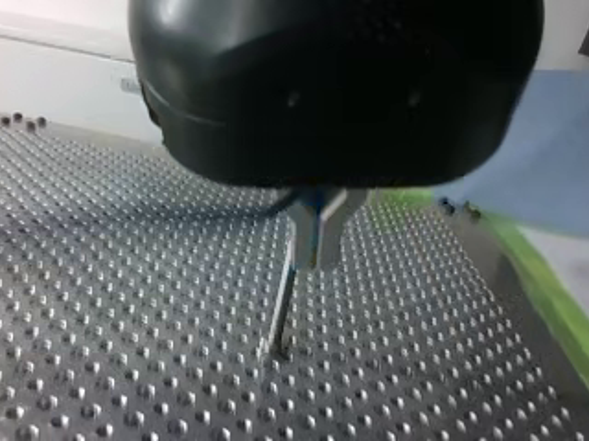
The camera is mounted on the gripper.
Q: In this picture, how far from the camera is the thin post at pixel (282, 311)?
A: Maybe 31.5 centimetres.
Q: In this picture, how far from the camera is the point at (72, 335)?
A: Maybe 29.8 centimetres.
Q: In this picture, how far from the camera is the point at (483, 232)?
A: Maybe 61.2 centimetres.
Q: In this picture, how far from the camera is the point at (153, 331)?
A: Maybe 31.8 centimetres.
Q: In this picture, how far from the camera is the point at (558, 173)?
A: Maybe 91.2 centimetres.
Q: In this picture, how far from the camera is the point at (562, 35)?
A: Maybe 125.8 centimetres.
